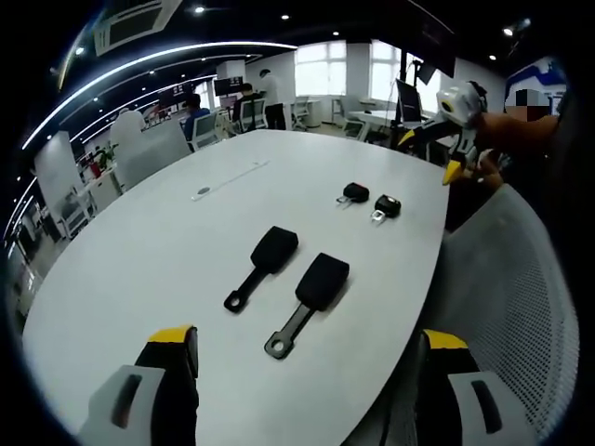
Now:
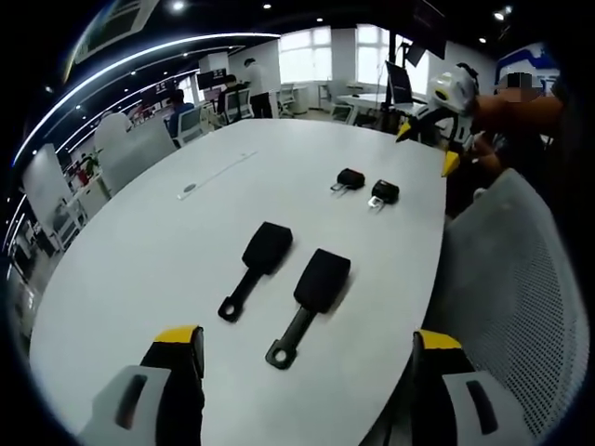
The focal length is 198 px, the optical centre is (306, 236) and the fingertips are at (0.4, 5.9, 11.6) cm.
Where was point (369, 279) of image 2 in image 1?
[367, 283]
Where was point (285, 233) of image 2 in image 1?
[291, 237]
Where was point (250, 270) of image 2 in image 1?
[257, 269]
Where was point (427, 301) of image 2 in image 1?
[420, 305]
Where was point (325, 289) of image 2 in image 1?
[325, 289]
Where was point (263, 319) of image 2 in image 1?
[265, 312]
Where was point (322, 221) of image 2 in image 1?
[326, 229]
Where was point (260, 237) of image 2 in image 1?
[268, 239]
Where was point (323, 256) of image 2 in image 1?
[325, 260]
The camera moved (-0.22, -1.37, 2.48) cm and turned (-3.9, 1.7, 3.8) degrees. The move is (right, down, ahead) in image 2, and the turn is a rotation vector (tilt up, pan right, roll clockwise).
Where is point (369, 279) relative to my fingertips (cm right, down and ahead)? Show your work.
Match in image 1: (367, 283)
Lens distortion: small
Without the rotation = (367, 283) rotated by (3.9, -1.7, -3.8) degrees = (362, 265)
Shift in y = 265 − 279 = -14 px
Pixels from centre = 265 − 236 = 29 px
Depth = (focal length × move down − pixels from centre × move ahead) ÷ shift = (198 × (-1.37) − 29 × 2.48) ÷ (-14) = (-271.26 − 71.92) ÷ (-14) = -343.18 ÷ (-14) = 24.5 cm
Right of the camera ≈ 8.3 cm
Down from the camera ≈ 5.5 cm
From the fingertips = (right, down, depth) − fingertips = (8.3, 5.5, 24.5) − (0.4, 5.9, 11.6) = (7.9, -0.4, 12.9) cm
Between the fingers? no
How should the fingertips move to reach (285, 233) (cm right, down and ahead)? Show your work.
Match in image 1: (291, 237)
Lens distortion: small
Without the rotation = (291, 237) rotated by (3.9, -1.7, -3.8) degrees = (285, 225)
Shift in y = 225 − 233 = -8 px, too small to triangulate
Estimated depth ≈ 28.4 cm
Right of the camera = (x − centre x) × depth ÷ focal length = (285 − 306) × 28.4 ÷ 198 = -3.0 cm
Down from the camera = (y − centre y) × depth ÷ focal length = (233 − 236) × 28.4 ÷ 198 = -0.4 cm
From the fingertips = (right, down, depth) − fingertips = (-3.0, -0.4, 28.4) − (0.4, 5.9, 11.6) = (-3.4, -6.3, 16.8) cm
Between the fingers? no
